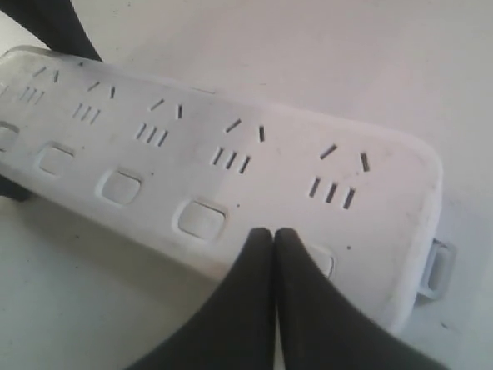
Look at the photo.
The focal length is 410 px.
Sideways move to line up with the power strip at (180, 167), please. Tell me briefly. Answer: About 3.0 cm to the left, I think.
What depth does the camera see the power strip at? Answer in a sentence. Answer: It's 15.0 cm away.
In the picture from the camera on the wrist, what's the up/down difference between the power strip and the gripper's direction line? Tell me briefly. Answer: 1.5 cm up.
